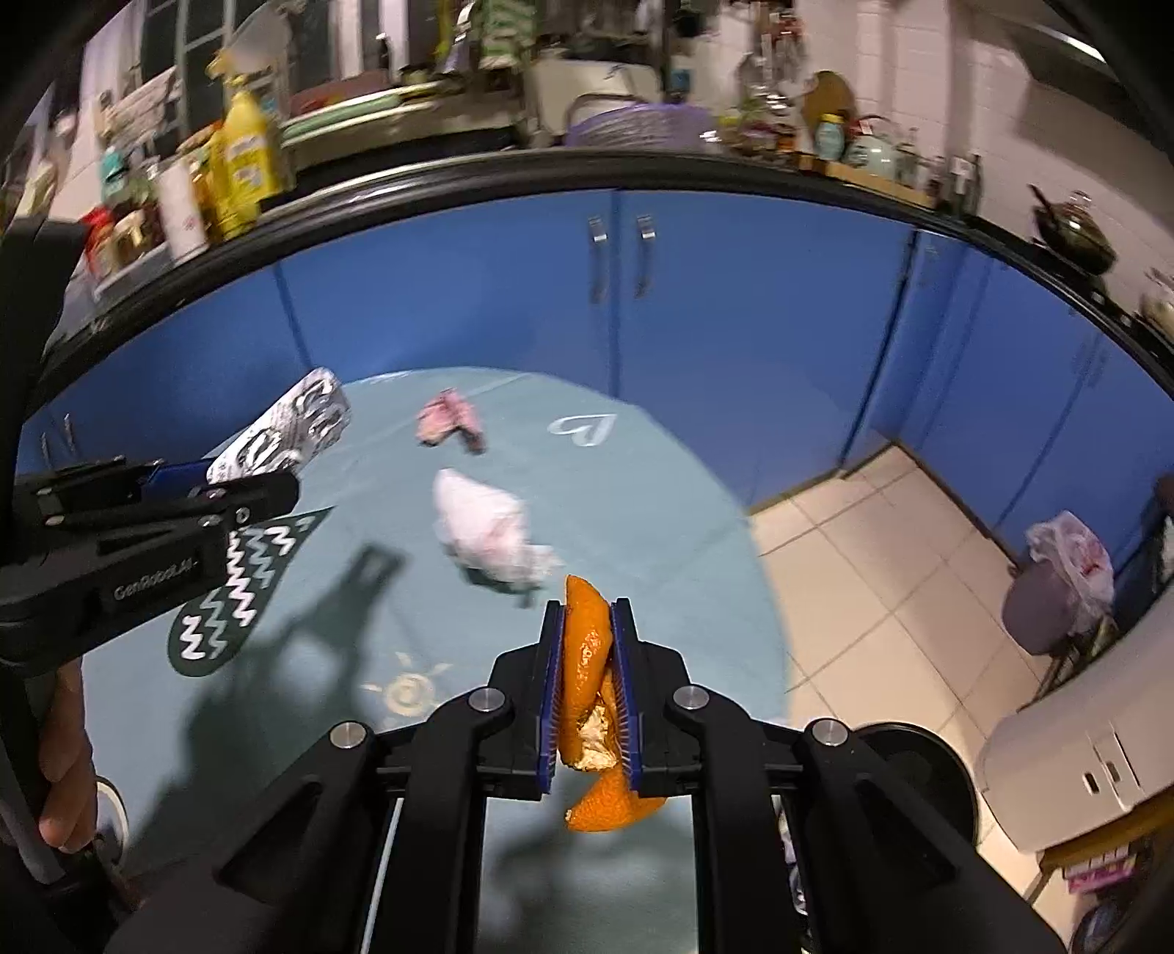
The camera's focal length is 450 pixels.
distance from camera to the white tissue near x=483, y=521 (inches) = 9.2
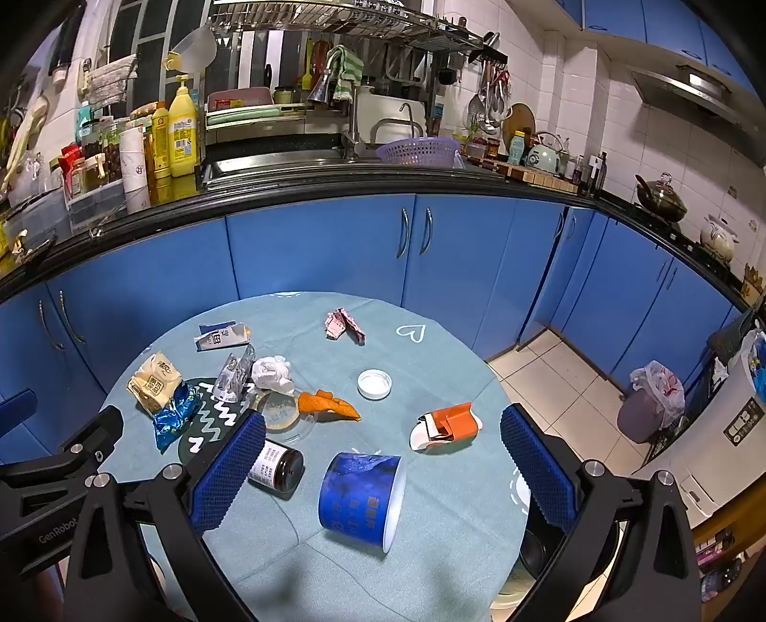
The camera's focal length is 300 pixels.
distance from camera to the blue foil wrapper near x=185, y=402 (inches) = 10.8
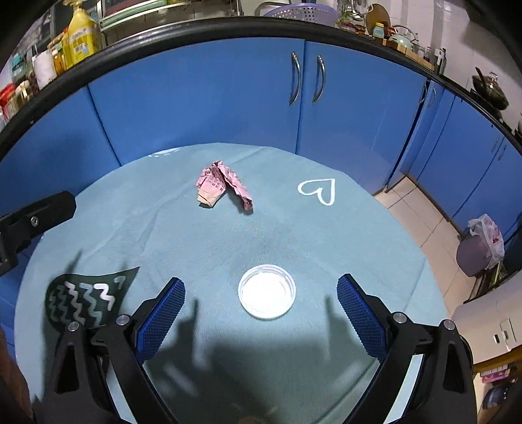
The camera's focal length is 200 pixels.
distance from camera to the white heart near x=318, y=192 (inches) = 8.3
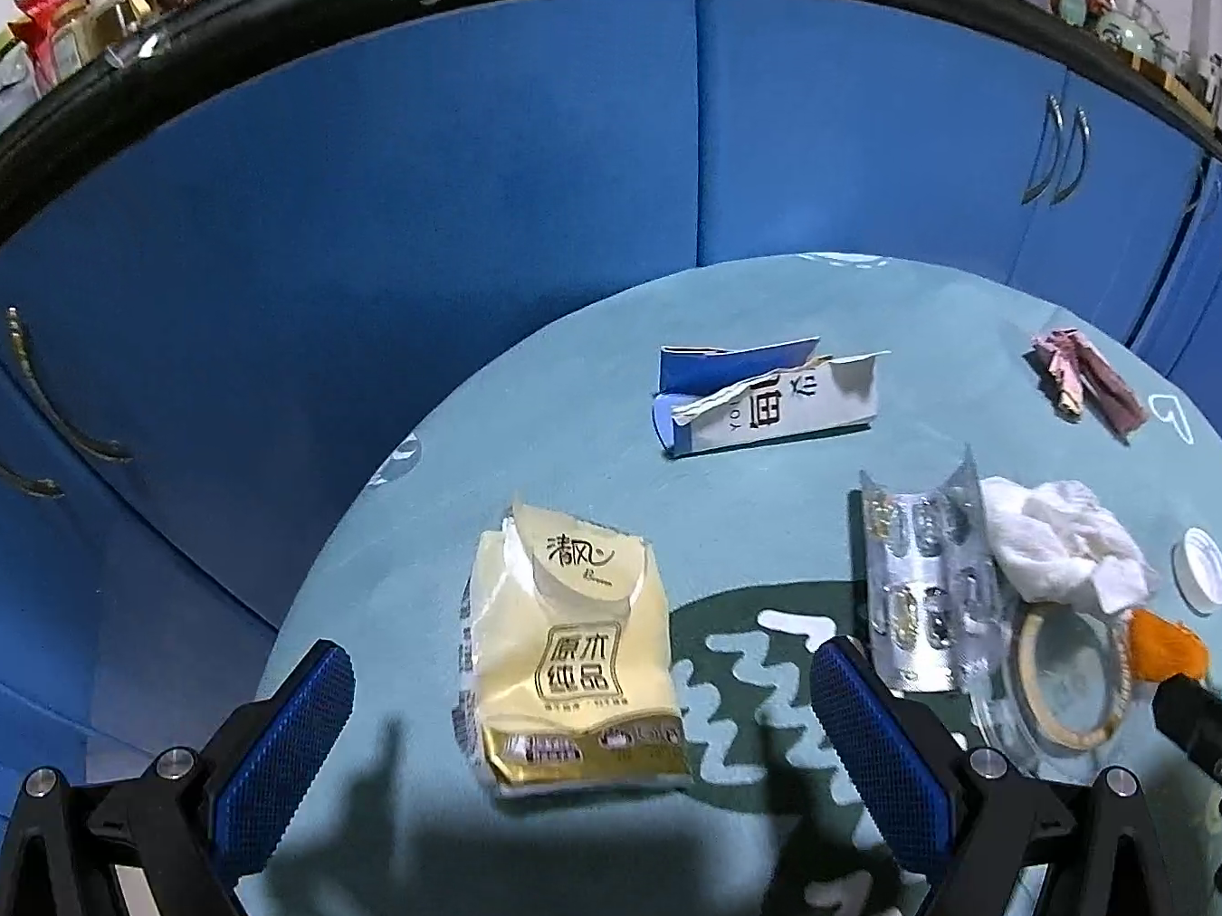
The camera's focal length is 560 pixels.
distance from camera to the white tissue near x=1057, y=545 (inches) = 4.9
